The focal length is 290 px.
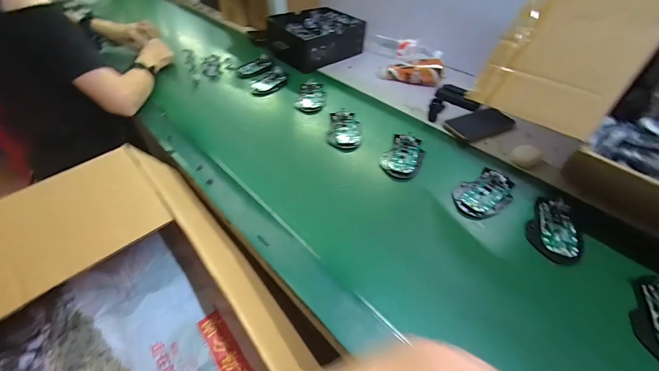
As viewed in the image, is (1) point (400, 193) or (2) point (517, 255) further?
(1) point (400, 193)

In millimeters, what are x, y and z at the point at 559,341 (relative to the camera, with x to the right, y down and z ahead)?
(294, 200, 371)

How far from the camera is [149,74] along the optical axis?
689 millimetres

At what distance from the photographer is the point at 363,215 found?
0.537 metres

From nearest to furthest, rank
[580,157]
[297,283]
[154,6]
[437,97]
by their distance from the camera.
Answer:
[297,283] < [580,157] < [437,97] < [154,6]

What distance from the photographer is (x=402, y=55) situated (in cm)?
83.0

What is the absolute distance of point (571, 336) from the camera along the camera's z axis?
0.364 metres

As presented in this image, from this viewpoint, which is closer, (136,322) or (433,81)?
(136,322)

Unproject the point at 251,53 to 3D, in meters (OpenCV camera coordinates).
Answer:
(-0.243, -0.413, 0.907)

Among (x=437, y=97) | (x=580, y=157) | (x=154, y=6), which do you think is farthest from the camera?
(x=154, y=6)

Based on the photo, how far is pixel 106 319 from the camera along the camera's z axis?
1.345 feet

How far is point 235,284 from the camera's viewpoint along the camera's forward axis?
37.0cm

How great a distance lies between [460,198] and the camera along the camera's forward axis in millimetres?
481

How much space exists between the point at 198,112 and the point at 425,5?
701mm

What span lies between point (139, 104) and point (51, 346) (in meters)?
0.454

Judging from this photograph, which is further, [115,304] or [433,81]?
[433,81]

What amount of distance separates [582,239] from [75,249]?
70.9 cm

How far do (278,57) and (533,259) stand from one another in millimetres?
756

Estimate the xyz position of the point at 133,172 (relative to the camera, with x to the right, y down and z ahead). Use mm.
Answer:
(-302, -20, 448)

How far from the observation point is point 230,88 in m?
0.740

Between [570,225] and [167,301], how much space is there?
0.623 m

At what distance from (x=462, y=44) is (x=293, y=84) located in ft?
1.558

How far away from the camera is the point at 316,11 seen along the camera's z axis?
88.2 centimetres
